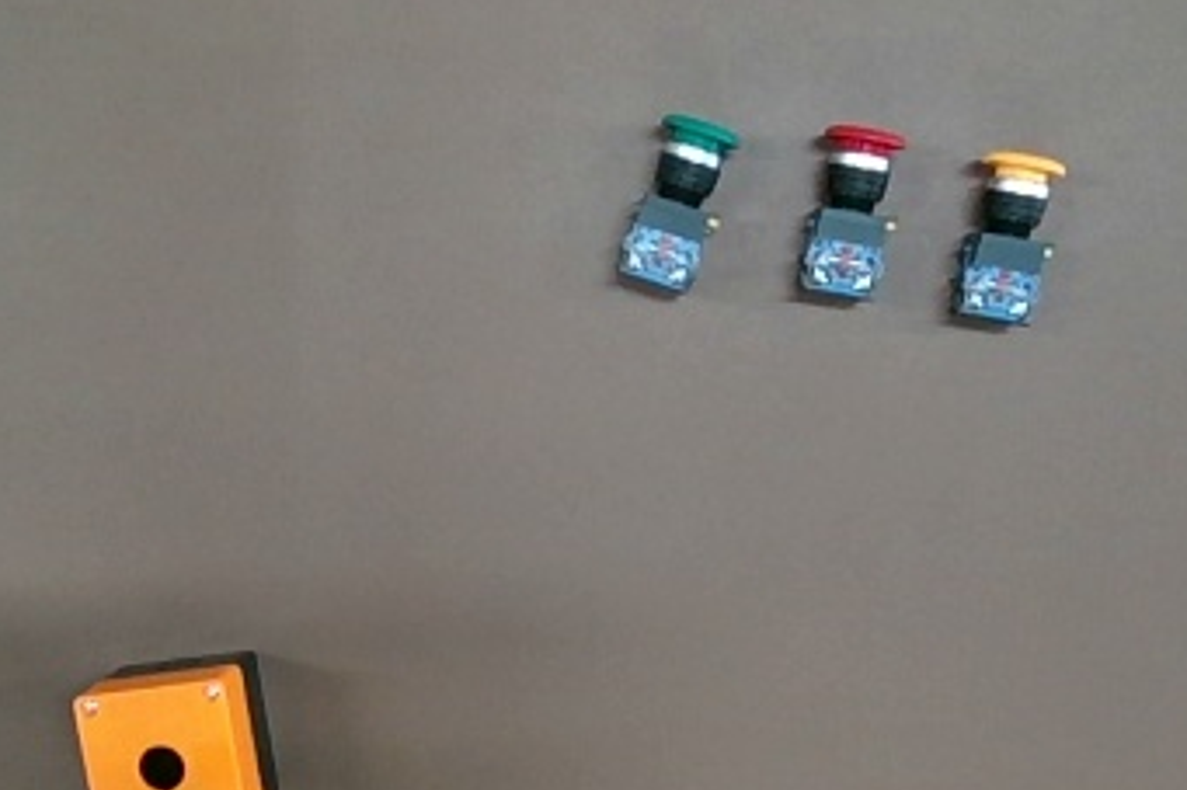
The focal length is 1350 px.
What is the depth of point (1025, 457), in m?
0.674
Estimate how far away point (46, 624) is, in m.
0.684
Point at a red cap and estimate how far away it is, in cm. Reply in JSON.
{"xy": [844, 137], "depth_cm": 62.9}
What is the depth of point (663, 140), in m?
0.651
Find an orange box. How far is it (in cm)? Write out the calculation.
Position in the image: (179, 756)
Opposite edges: (83, 771), (269, 740)
Apparent span = sqrt((269 - 83)^2 + (771 - 740)^2) = 189 px
True span: about 8.6 cm
Depth = focal length * true span / apparent span = 1350 * 8.6 / 189 = 61.4 cm
